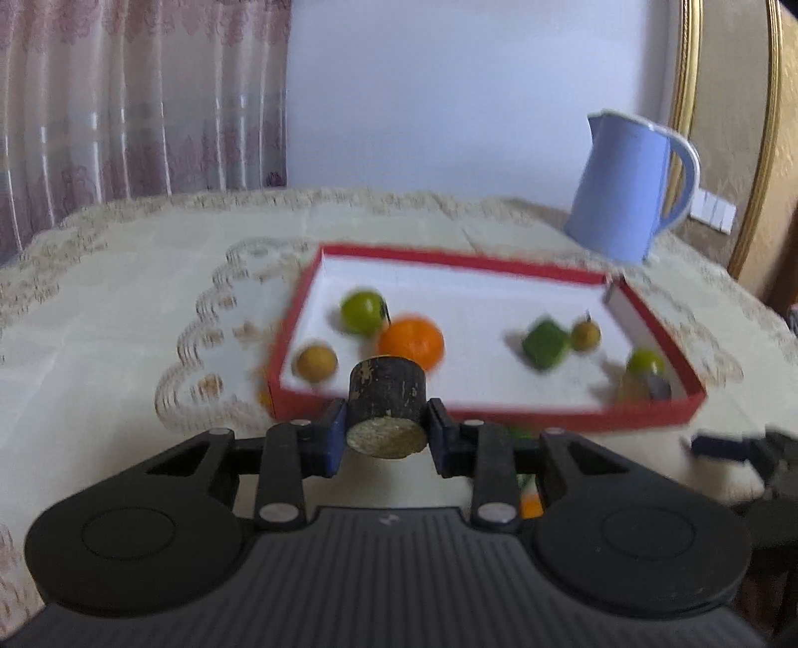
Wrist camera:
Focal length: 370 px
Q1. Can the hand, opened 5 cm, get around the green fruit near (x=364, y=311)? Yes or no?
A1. Yes.

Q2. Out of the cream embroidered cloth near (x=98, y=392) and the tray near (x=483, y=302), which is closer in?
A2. cream embroidered cloth

